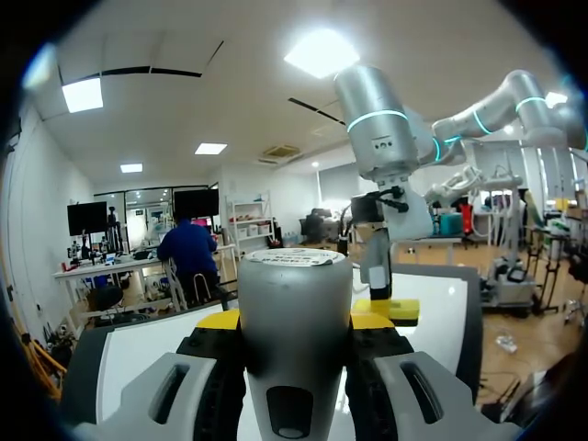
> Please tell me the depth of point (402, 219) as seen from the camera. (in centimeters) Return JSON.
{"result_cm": 21.3}
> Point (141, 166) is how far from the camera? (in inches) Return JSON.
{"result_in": 133.4}
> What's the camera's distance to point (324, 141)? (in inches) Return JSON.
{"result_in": 161.5}
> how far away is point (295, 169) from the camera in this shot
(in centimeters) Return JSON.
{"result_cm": 575.7}
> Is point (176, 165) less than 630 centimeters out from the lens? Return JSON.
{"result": true}
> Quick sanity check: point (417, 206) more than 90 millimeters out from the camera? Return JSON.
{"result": true}
